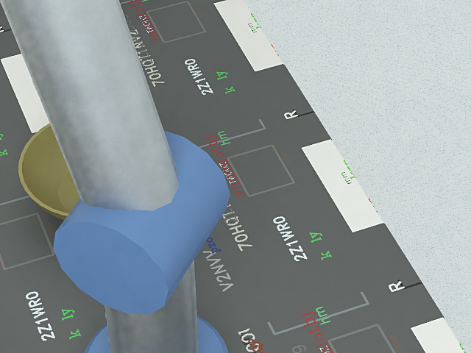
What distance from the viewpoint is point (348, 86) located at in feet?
8.784

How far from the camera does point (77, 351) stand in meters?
1.088

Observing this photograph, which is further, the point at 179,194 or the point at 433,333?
the point at 433,333

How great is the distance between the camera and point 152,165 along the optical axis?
2.853 feet

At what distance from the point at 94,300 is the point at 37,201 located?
94 mm

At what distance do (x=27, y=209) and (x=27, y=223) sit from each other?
0.017 m

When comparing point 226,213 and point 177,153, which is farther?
point 226,213

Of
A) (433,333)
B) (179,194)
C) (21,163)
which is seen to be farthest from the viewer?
(21,163)

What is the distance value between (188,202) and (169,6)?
1.649ft

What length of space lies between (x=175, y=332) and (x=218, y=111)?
342 millimetres

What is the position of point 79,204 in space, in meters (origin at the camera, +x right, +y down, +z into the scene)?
(-0.099, 0.018, 0.902)

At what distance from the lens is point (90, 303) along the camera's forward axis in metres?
1.120

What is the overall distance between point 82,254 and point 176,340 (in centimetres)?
11.4

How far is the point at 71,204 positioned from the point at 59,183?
0.027 meters

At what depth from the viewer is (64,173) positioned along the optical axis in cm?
121.2

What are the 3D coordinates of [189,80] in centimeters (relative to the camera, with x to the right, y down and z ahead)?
(-4.2, -8.7, 129.8)

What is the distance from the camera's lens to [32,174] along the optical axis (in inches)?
46.75

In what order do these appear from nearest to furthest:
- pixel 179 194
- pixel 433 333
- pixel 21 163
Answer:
pixel 179 194 → pixel 433 333 → pixel 21 163

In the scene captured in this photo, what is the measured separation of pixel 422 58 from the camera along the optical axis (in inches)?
107.44

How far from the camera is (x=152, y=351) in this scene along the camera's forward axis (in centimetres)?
97.6

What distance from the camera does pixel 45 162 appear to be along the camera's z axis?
1.204 meters

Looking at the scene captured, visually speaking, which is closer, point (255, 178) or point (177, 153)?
point (177, 153)

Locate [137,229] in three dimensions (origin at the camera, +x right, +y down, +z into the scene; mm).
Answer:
(-60, 33, 873)
